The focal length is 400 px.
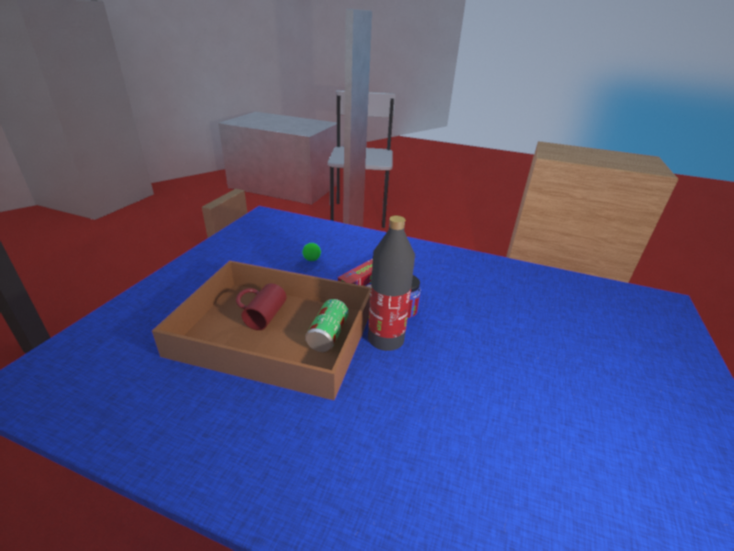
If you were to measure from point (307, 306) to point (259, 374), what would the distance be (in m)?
0.265

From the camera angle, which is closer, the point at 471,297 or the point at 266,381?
the point at 266,381

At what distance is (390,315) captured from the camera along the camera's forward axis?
0.860 metres

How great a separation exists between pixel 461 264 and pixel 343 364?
0.598m

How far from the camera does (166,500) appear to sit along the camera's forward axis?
62.0cm

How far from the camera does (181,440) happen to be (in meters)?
0.706

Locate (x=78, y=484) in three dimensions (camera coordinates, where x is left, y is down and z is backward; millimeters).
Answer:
(928, 671, -1282)

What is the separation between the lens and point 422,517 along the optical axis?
0.615 metres

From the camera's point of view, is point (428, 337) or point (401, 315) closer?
point (401, 315)

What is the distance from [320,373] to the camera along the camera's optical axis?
761 millimetres

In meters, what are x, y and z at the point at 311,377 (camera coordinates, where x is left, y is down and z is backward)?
(0.108, 0.199, -0.775)

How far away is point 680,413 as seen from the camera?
0.804 m

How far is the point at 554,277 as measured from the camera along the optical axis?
1215 millimetres

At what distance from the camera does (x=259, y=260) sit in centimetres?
122.4

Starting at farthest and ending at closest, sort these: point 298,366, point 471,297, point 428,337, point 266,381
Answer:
point 471,297 > point 428,337 > point 266,381 > point 298,366

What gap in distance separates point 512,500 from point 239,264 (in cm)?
81.1

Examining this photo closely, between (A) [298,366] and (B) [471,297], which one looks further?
(B) [471,297]

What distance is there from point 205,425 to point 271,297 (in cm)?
32.7

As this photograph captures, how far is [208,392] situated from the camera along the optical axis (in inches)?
31.34

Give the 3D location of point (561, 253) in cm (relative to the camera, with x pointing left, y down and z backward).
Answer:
(-84.0, -9.7, -172.6)

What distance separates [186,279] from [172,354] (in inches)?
12.70

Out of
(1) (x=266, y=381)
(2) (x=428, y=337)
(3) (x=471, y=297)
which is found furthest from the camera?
(3) (x=471, y=297)

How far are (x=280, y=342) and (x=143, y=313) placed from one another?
1.199 ft
